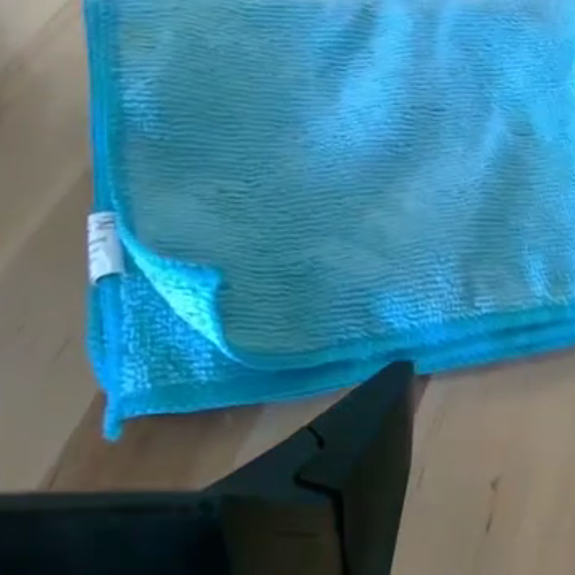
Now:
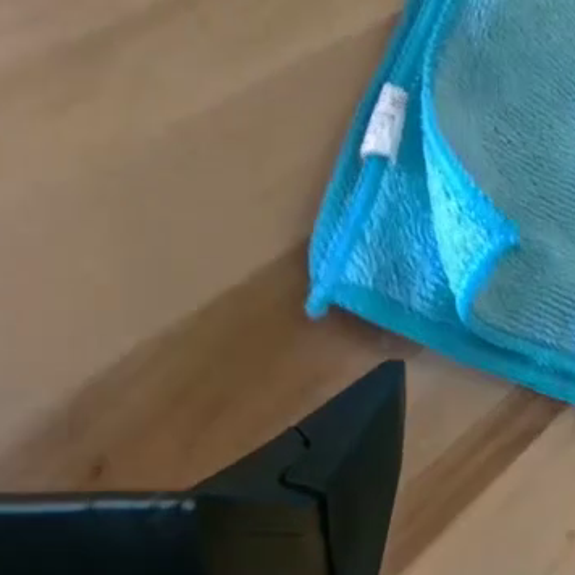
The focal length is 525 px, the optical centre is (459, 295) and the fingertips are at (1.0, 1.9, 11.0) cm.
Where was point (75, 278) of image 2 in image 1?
out of view
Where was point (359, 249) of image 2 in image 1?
[127, 362]
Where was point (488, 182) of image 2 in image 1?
[226, 238]
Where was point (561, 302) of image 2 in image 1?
[351, 297]
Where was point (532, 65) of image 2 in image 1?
[224, 119]
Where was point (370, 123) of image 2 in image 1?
[90, 255]
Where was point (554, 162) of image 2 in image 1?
[294, 184]
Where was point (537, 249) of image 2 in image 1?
[311, 265]
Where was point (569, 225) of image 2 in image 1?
[335, 227]
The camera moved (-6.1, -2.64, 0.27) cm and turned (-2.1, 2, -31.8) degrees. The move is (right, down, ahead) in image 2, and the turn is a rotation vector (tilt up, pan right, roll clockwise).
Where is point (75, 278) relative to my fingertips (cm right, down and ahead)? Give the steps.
Same point in image 1: out of view, so can't triangulate
Depth ≈ 12.6 cm
Right of the camera = (x - centre x) × depth / focal length = (75 - 459) × 12.6 / 525 = -9.2 cm
Down from the camera = (y - centre y) × depth / focal length = (278 - 295) × 12.6 / 525 = -0.4 cm
Offset = (right, down, depth) - fingertips = (-9.2, -0.4, 12.6) - (1.0, 1.9, 11.0) = (-10.2, -2.3, 1.6) cm
Is that point where the fingertips would close? no
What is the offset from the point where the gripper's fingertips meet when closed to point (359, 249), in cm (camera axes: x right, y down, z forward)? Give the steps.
Same point in image 1: (127, 362)
Lens distortion: small
With the camera's turn undone = (127, 362) rotated by (2.1, -2, 31.8) degrees = (121, 150)
Shift in x = 121 - 359 = -238 px
Pixels from centre = 121 - 459 = -338 px
Depth = (focal length × move right - pixels from centre × move ahead) / shift = (525 × (-6.1) - (-338) × 0.27) / (-238) = (-3202.5 - (-91.26)) / (-238) = -3111.24 / (-238) = 13.1 cm
Right of the camera = (x - centre x) × depth / focal length = (359 - 459) × 13.1 / 525 = -2.5 cm
Down from the camera = (y - centre y) × depth / focal length = (249 - 295) × 13.1 / 525 = -1.1 cm
Offset = (right, down, depth) - fingertips = (-2.5, -1.1, 13.1) - (1.0, 1.9, 11.0) = (-3.5, -3.0, 2.1) cm
Is that point where the fingertips would close? no
